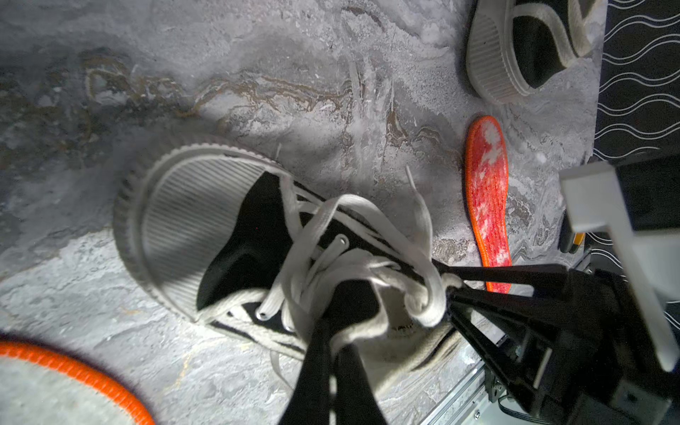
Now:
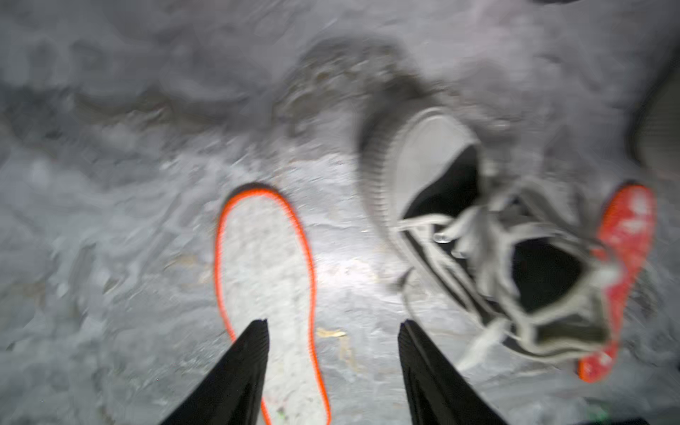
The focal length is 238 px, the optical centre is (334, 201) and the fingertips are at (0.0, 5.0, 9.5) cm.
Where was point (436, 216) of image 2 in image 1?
[244, 293]
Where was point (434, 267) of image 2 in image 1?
[272, 347]
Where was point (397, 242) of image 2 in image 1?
[218, 327]
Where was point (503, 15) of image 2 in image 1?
out of view
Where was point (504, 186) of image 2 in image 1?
[314, 222]
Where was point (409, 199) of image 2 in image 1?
[202, 280]
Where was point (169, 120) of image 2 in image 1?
out of view
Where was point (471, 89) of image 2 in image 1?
[265, 76]
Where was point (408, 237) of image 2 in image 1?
[222, 327]
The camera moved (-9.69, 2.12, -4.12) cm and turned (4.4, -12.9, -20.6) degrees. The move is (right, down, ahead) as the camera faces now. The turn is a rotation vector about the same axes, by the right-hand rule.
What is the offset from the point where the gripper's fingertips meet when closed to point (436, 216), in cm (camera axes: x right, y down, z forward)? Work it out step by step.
Same point in image 1: (244, 293)
Lens distortion: small
With the camera's turn undone = (244, 293) rotated by (-4.4, 12.9, 20.6) degrees = (271, 280)
Shift in x = 271 − 436 = -165 px
Pixels from centre = 271 − 334 = -63 px
Depth = (focal length × move right − pixels from centre × move ahead) / shift = (238 × (-9.69) − (-63) × (-4.12)) / (-165) = (-2306.22 − 259.56) / (-165) = -2565.78 / (-165) = 15.6 cm
Right of the camera = (x − centre x) × depth / focal length = (436 − 334) × 15.6 / 238 = 6.7 cm
Down from the camera = (y − centre y) × depth / focal length = (216 − 201) × 15.6 / 238 = 1.0 cm
From the fingertips = (right, down, depth) − fingertips = (6.7, 1.0, 15.6) − (0.0, 5.0, 9.5) = (6.7, -4.0, 6.1) cm
Between the fingers? no
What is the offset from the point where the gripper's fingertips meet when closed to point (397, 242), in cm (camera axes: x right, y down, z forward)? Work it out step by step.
Same point in image 1: (218, 327)
Lens distortion: small
With the camera's turn undone = (218, 327) rotated by (-4.4, 12.9, 20.6) degrees = (238, 300)
Shift in x = 238 − 397 = -159 px
Pixels from centre = 238 − 334 = -96 px
Depth = (focal length × move right − pixels from centre × move ahead) / shift = (238 × (-9.69) − (-96) × (-4.12)) / (-159) = (-2306.22 − 395.52) / (-159) = -2701.74 / (-159) = 17.0 cm
Right of the camera ≈ 4.5 cm
Down from the camera ≈ 2.7 cm
From the fingertips = (right, down, depth) − fingertips = (4.5, 2.7, 17.0) − (0.0, 5.0, 9.5) = (4.5, -2.3, 7.5) cm
Between the fingers? no
